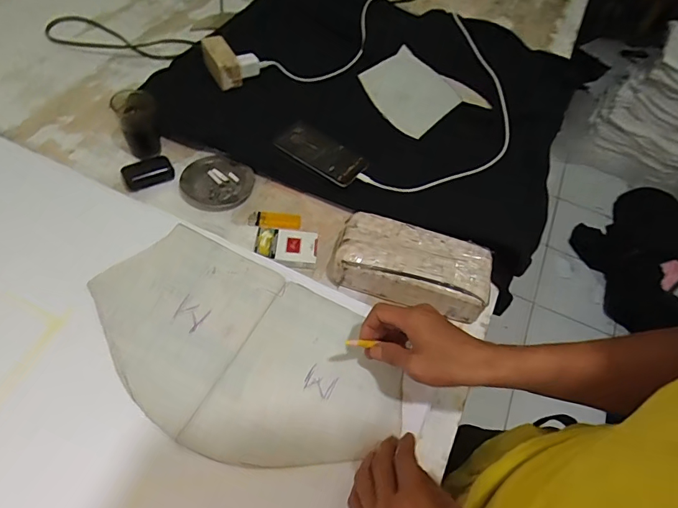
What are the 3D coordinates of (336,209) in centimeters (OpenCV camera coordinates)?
(-0.5, -7.4, 73.2)

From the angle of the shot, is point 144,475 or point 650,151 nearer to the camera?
point 144,475

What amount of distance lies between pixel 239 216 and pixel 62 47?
587 millimetres

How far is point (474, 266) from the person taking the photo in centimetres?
61.1

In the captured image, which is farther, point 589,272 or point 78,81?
point 589,272

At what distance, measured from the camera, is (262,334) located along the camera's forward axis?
54.3cm

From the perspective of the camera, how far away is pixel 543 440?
41.9cm

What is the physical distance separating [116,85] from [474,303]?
0.77m

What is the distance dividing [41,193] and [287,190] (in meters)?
0.36

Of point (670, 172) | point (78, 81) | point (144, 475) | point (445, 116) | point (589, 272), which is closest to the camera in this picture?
point (144, 475)

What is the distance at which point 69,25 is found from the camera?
94.5 centimetres

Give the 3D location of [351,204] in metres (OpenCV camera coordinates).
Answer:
(0.021, -0.081, 0.724)

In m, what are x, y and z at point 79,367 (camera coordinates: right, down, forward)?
(-0.302, 0.132, 0.512)

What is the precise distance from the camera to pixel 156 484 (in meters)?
0.46

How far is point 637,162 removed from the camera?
202.0cm

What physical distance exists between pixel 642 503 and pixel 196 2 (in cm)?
120.9

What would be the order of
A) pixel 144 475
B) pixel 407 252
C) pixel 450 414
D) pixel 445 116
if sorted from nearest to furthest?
pixel 144 475, pixel 450 414, pixel 407 252, pixel 445 116

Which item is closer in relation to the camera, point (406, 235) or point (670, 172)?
point (406, 235)

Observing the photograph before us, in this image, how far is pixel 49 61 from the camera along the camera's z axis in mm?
871

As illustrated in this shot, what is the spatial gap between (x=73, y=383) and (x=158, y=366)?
0.10 m

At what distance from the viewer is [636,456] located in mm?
278

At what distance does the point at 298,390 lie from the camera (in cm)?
51.3

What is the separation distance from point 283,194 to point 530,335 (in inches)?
50.08
